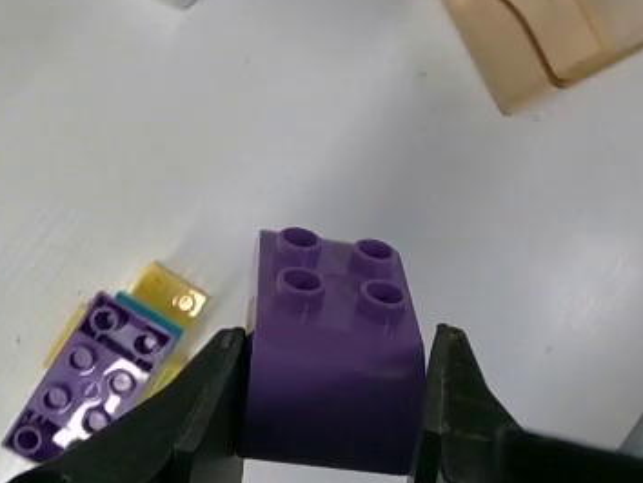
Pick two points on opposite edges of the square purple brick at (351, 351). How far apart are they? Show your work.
Real size ≈ 3.2 cm
Endpoints: (249, 341), (424, 359)
Size in pixels = √((424 − 249)² + (359 − 341)²) = 176 px
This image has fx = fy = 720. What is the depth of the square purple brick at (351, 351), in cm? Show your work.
Distance from the camera = focal length × real size / size in pixels = 720 × 3.2 / 176 = 13.1 cm
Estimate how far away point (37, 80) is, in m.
0.332
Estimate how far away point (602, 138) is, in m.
0.364
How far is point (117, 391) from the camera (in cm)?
24.7
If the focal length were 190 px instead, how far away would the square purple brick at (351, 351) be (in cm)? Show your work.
Distance from the camera = focal length × real size / size in pixels = 190 × 3.2 / 176 = 3.5 cm
